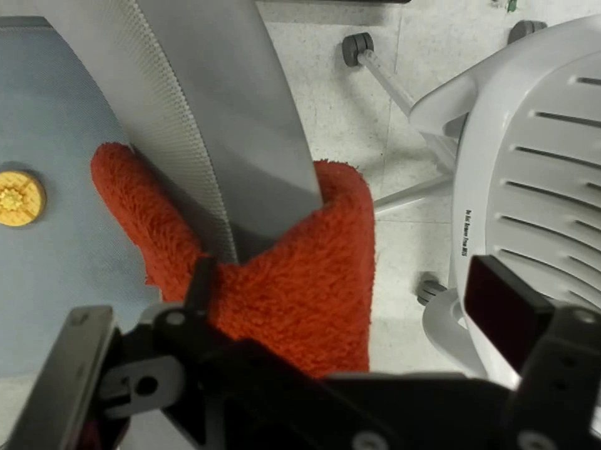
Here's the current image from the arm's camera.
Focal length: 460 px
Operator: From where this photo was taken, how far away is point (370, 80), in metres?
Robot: Estimated at 1.04 metres.
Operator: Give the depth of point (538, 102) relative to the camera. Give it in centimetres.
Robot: Roughly 48 centimetres.
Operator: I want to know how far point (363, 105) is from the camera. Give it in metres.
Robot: 1.05 metres from the camera.
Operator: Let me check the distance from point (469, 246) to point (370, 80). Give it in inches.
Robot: I get 24 inches.
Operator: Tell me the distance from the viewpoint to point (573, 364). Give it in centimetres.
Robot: 10 centimetres from the camera.
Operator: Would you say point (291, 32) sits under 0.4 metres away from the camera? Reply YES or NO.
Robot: NO
